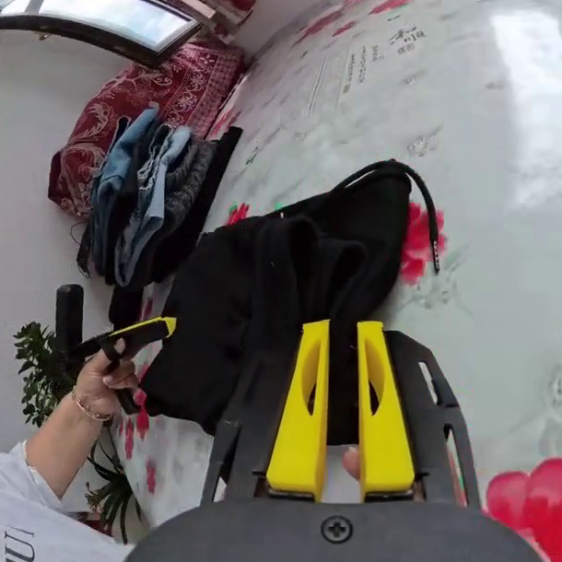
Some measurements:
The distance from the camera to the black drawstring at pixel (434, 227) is 0.170 m.
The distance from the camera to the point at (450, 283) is 0.149 m.
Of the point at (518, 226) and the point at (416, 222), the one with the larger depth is the point at (416, 222).
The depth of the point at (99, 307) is 1.196 m.
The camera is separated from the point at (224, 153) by 0.637 m.
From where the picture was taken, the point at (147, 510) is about 0.436 m away.
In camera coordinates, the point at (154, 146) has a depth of 0.483 m.
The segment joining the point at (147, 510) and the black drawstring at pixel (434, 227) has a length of 0.804 m.
